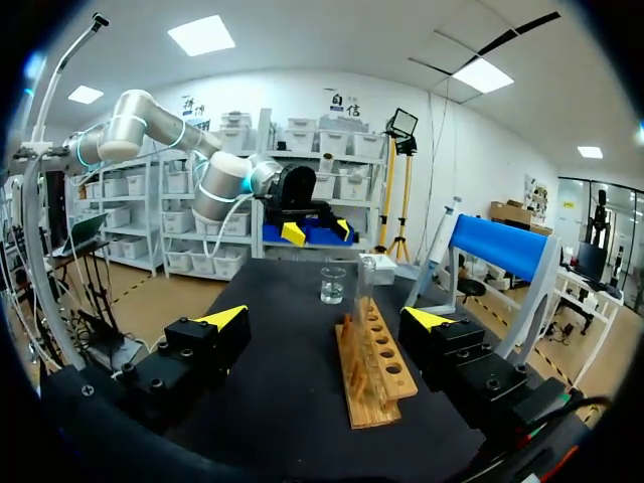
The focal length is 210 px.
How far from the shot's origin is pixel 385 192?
6.159ft

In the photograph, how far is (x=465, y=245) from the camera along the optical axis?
34.6 cm

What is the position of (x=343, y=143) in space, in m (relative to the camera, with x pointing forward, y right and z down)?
(1.857, 0.162, -0.869)

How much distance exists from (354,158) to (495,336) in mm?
1794

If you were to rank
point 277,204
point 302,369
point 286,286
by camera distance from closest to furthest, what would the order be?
1. point 302,369
2. point 277,204
3. point 286,286

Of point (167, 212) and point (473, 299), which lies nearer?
point (167, 212)

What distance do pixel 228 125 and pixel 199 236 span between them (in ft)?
3.85

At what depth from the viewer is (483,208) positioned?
261.0 centimetres

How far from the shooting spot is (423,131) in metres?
2.33

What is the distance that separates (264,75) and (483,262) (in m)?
3.90

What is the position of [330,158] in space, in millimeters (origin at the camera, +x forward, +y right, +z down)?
(1690, 35, -647)

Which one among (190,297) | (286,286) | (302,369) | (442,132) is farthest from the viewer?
(442,132)

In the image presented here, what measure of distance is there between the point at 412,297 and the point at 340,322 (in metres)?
0.18

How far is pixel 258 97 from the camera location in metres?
2.11

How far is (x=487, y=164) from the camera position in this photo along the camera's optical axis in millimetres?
2470

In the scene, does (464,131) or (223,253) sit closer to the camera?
(223,253)

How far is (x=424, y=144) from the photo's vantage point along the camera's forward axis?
7.760 ft

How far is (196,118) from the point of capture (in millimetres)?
2077

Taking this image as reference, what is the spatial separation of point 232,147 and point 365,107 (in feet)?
5.33

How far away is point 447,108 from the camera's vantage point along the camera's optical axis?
7.433 ft

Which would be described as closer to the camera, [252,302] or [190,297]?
[252,302]

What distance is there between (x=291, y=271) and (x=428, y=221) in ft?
7.77

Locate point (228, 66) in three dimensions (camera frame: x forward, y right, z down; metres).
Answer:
(1.846, -1.242, -2.159)
